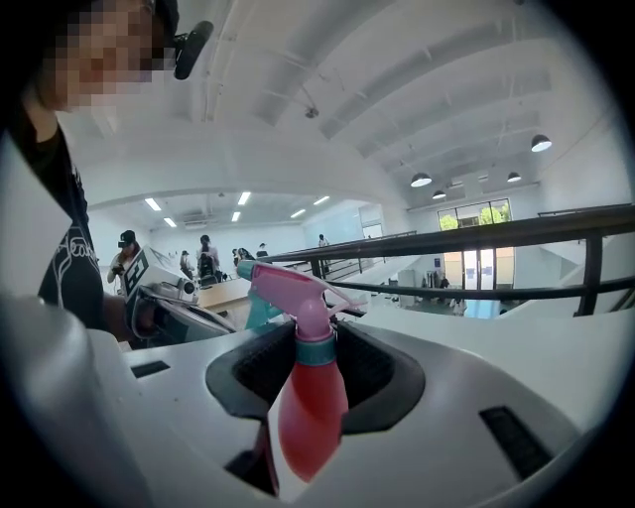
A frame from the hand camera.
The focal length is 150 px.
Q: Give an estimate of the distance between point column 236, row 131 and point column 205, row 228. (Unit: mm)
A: Looks like 5226 millimetres.
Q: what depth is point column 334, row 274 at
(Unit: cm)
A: That's 450.1 centimetres.
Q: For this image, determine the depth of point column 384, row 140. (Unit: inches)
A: It's about 142.1 inches away.
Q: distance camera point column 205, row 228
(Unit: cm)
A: Roughly 590.0 centimetres.
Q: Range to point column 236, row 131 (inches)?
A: Its depth is about 88.6 inches.
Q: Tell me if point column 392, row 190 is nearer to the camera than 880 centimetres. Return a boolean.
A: True
